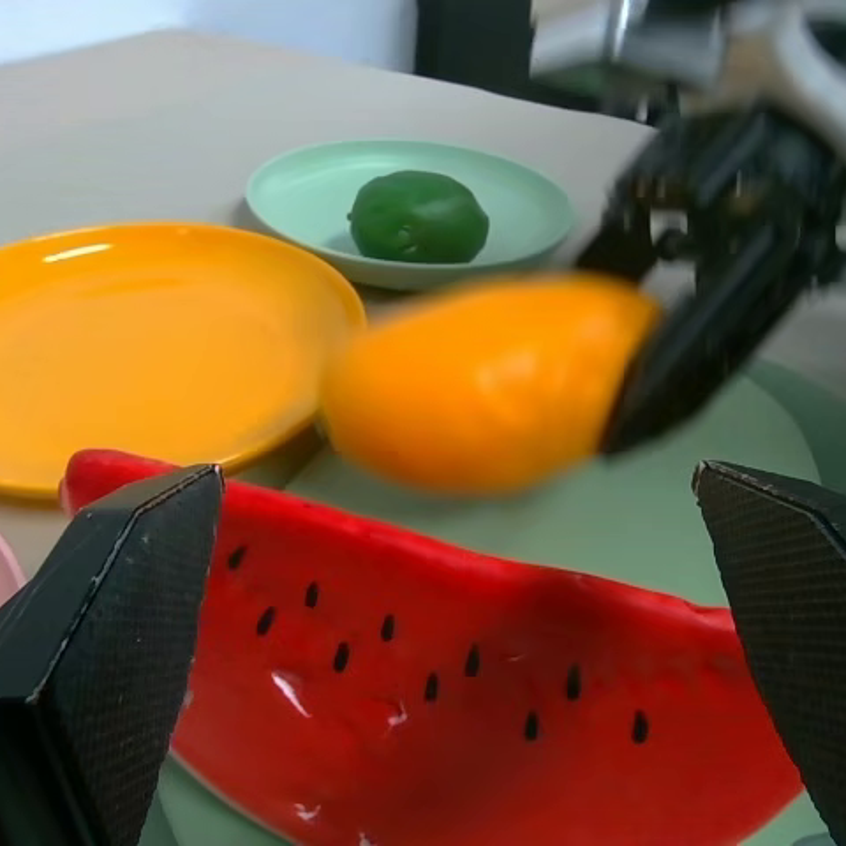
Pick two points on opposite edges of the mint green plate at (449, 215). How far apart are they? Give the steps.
True span ≈ 18.3 cm
Edges: (254, 215), (573, 215)
Span in the image = 573 − 254 = 319 px
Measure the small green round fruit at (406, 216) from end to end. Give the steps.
True span ≈ 7.3 cm
Edges: (351, 213), (488, 221)
Span in the image = √((488 − 351)² + (221 − 213)²) = 137 px
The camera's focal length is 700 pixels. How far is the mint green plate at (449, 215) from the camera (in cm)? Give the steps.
Distance = focal length × true span / span in the image = 700 × 18.3 / 319 = 40.2 cm
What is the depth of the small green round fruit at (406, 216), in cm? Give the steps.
Distance = focal length × true span / span in the image = 700 × 7.3 / 137 = 37.3 cm
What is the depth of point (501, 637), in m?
0.12
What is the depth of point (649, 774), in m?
0.12
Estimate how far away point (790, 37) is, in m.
0.17
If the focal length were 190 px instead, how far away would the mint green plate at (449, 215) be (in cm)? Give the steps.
Distance = focal length × true span / span in the image = 190 × 18.3 / 319 = 10.9 cm
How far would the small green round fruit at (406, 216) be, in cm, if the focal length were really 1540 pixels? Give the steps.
Distance = focal length × true span / span in the image = 1540 × 7.3 / 137 = 82.1 cm
